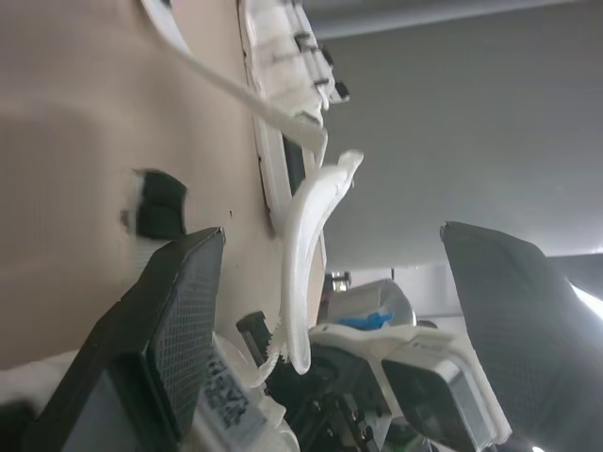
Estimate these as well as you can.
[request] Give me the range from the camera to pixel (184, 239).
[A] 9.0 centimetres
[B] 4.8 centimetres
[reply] [A] 9.0 centimetres
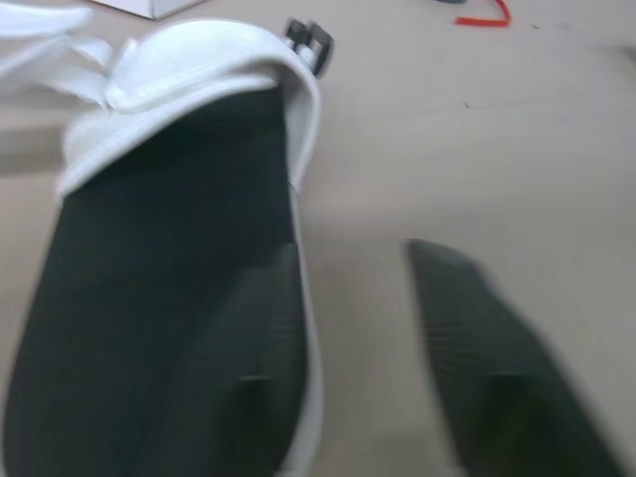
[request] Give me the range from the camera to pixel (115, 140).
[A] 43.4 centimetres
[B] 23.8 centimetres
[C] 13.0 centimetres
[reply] [C] 13.0 centimetres
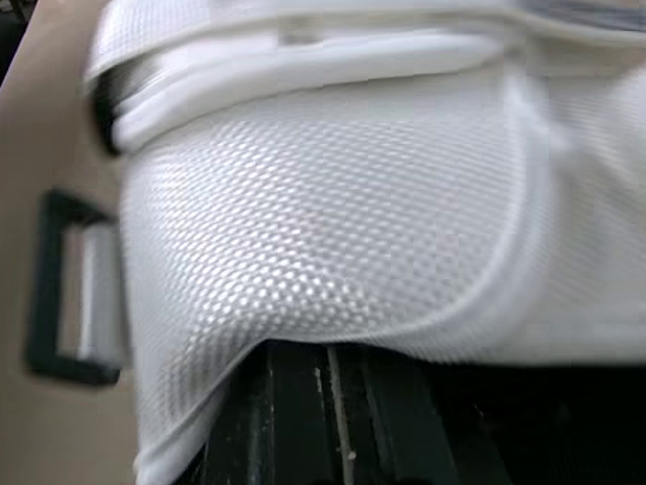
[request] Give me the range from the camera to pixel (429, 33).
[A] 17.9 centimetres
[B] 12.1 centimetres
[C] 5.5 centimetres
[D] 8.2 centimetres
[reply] [D] 8.2 centimetres
